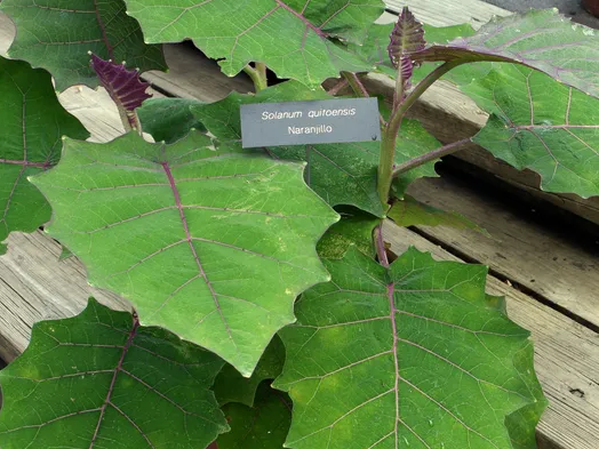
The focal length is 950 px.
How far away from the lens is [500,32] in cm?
93

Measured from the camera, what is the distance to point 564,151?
44.2 inches

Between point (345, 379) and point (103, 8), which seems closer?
point (345, 379)

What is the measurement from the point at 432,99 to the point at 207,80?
638mm

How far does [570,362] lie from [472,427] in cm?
48

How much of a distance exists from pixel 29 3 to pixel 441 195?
0.89 metres

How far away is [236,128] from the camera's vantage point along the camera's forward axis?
1081mm

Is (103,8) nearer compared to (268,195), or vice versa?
(268,195)

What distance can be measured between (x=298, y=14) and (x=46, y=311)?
2.77ft

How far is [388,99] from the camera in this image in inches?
67.7

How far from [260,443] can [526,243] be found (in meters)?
0.68

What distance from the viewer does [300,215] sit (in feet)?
2.83

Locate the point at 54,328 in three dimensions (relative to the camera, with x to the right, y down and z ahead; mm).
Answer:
(-257, 109, 995)

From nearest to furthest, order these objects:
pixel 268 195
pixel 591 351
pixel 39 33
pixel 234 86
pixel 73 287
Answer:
pixel 268 195
pixel 39 33
pixel 591 351
pixel 73 287
pixel 234 86

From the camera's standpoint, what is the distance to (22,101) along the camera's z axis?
3.50ft

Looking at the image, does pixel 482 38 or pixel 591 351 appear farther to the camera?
pixel 591 351

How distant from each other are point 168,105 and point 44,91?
19cm

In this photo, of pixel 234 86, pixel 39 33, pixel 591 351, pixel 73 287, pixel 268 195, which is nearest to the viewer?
pixel 268 195

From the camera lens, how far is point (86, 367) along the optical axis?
100 centimetres

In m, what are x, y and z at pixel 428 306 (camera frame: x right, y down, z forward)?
(0.13, 0.09, 1.00)

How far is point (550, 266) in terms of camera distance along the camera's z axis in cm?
155

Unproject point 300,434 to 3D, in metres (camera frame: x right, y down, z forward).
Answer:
(0.00, 0.21, 0.94)

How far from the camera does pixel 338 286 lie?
1004 mm
